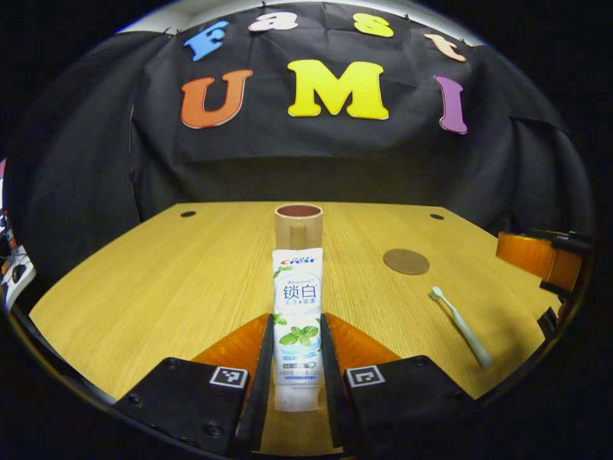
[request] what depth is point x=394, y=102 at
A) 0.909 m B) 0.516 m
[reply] B
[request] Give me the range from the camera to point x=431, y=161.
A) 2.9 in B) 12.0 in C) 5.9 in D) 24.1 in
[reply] D
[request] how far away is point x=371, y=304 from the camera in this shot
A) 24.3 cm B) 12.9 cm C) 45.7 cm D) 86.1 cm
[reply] A
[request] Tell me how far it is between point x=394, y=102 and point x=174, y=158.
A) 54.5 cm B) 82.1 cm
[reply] B
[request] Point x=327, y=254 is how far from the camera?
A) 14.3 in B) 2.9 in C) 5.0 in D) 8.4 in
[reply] A
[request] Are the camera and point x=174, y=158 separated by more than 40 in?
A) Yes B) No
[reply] B
